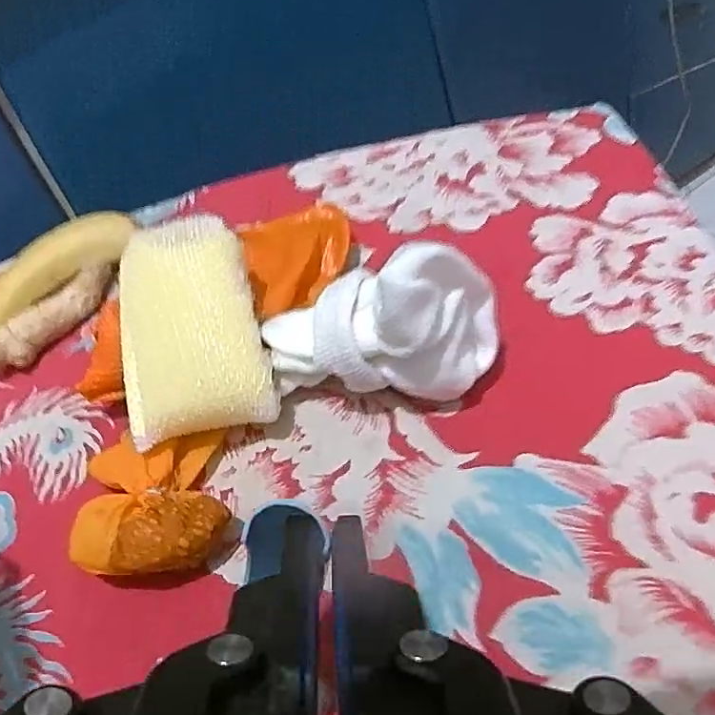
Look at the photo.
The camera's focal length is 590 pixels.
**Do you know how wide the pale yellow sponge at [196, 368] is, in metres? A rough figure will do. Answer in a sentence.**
A gripper closing on the pale yellow sponge at [196, 368] needs an opening of about 0.05 metres.

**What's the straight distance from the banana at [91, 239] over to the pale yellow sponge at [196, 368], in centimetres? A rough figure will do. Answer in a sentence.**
Going straight from the banana at [91, 239] to the pale yellow sponge at [196, 368] covers 18 centimetres.

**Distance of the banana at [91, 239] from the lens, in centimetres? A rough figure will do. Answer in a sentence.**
The banana at [91, 239] is at a depth of 33 centimetres.

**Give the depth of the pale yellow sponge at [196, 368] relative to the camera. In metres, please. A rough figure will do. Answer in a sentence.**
The pale yellow sponge at [196, 368] lies at roughly 0.20 metres from the camera.

